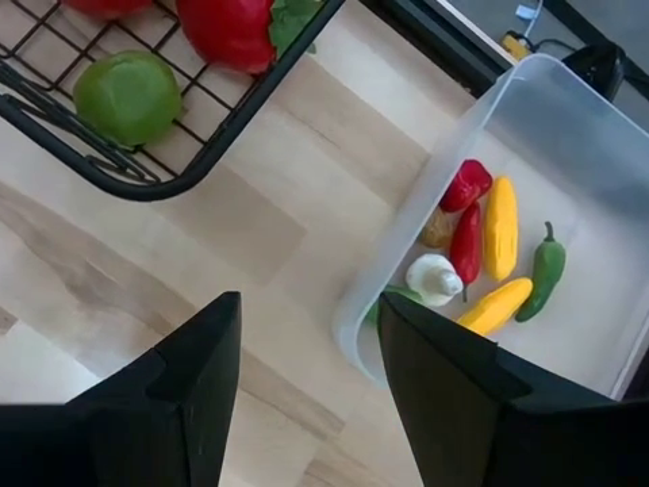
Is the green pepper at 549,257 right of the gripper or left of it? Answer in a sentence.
With the gripper as reference, the green pepper at 549,257 sits to the right.
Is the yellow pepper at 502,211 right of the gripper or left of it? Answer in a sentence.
With the gripper as reference, the yellow pepper at 502,211 sits to the right.
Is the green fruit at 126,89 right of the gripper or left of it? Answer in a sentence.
With the gripper as reference, the green fruit at 126,89 sits to the left.
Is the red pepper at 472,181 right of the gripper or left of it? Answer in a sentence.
With the gripper as reference, the red pepper at 472,181 sits to the right.
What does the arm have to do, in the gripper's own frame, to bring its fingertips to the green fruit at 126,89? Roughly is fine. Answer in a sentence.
Using the gripper's own axes, the move from the fingertips to the green fruit at 126,89 is 8 cm to the left, 5 cm up and 12 cm forward.
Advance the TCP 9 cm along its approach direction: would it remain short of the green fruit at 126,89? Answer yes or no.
Yes.
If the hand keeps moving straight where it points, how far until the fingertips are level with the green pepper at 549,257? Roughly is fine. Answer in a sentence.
The forward offset of the green pepper at 549,257 from the gripper's fingertips along the tool axis is 15 cm.
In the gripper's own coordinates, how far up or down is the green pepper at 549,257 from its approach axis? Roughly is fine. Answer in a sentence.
The up/down offset of the green pepper at 549,257 from the tool axis, in the gripper frame, is 5 cm down.
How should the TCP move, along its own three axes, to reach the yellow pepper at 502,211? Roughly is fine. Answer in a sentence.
The hand-frame displacement from the fingertips to the yellow pepper at 502,211 is 12 cm to the right, 2 cm down and 16 cm forward.
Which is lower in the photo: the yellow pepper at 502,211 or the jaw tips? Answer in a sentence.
In the photo, the jaw tips appear lower than the yellow pepper at 502,211.
